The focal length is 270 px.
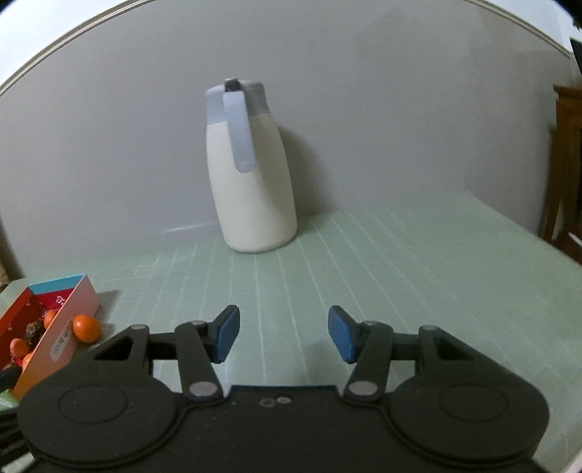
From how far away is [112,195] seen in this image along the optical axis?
1.615 feet

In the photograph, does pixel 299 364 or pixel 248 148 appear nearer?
pixel 299 364

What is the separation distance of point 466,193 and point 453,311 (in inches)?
17.15

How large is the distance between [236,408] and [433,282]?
0.311 meters

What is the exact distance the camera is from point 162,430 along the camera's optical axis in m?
0.040

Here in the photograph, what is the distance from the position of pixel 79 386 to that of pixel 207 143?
390mm

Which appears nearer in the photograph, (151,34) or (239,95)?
(239,95)

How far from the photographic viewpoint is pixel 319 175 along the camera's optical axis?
515 mm

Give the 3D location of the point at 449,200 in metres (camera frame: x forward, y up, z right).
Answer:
(0.509, 0.103, 0.363)

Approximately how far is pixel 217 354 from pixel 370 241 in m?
0.356

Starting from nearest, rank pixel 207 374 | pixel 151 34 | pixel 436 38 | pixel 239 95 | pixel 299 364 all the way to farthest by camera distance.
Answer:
pixel 207 374 → pixel 299 364 → pixel 239 95 → pixel 151 34 → pixel 436 38

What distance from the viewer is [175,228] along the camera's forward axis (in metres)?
0.539

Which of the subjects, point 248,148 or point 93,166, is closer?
point 248,148

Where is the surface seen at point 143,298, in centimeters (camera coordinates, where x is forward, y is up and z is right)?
(36.0, -7.5, -20.9)

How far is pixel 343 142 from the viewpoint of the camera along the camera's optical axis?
1.606 feet

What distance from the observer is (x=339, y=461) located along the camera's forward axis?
36 millimetres

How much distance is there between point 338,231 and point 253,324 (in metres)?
0.238

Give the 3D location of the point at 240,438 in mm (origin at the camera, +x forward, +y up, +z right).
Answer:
(42, -37, -8)

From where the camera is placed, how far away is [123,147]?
0.453 meters

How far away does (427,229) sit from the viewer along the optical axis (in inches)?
16.26

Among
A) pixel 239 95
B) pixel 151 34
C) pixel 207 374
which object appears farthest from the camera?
pixel 151 34

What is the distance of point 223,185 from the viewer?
38.6cm

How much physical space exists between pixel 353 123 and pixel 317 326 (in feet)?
1.292
